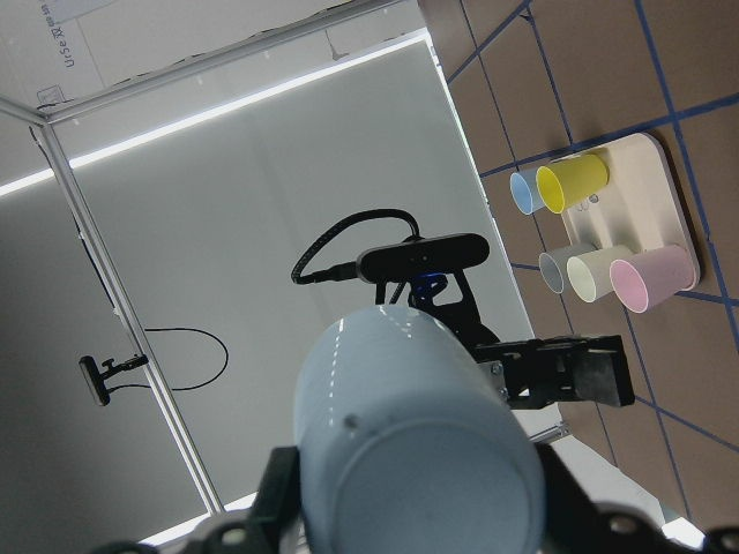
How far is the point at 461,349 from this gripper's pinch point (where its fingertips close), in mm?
41

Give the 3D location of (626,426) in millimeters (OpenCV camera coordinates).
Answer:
(512, 314, 1092)

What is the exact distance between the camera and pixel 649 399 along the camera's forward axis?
0.956 m

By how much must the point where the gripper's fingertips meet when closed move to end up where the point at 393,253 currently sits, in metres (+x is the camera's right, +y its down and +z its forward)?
(0.000, -0.073, 0.177)

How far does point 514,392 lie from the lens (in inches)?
10.44

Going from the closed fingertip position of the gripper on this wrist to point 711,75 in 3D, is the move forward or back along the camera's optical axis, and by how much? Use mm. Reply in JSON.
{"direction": "forward", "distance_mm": 399}

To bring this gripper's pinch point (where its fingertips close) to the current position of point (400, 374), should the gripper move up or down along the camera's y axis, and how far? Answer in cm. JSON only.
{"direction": "up", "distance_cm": 3.5}

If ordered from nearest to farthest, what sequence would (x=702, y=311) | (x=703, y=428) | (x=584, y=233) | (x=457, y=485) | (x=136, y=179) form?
(x=457, y=485)
(x=702, y=311)
(x=703, y=428)
(x=584, y=233)
(x=136, y=179)

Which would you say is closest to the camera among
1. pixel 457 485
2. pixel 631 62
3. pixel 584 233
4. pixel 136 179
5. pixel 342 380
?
pixel 457 485

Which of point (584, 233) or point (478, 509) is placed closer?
point (478, 509)

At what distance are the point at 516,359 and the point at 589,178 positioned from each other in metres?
0.617

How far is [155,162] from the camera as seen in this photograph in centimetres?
213.7

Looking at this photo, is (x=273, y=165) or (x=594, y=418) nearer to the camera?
(x=594, y=418)

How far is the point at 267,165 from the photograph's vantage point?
217.7 centimetres

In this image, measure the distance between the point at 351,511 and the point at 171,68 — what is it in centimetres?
129.5

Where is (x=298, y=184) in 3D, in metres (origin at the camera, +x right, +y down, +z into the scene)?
(-0.320, -0.368, 2.193)

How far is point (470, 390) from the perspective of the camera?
12.7 cm

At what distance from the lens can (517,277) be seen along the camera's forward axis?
4.496 feet

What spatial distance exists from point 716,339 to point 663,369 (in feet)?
0.568

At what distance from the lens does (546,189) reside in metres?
0.843

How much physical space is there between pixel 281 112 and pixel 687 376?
70.66 inches

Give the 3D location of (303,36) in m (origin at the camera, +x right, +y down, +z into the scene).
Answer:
(-0.173, -0.560, 1.259)

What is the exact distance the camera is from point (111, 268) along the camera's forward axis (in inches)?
46.73

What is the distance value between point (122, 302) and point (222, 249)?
3.342 ft

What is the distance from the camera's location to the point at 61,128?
1.226 m

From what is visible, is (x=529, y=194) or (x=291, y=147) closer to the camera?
(x=529, y=194)

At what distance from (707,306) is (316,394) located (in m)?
0.721
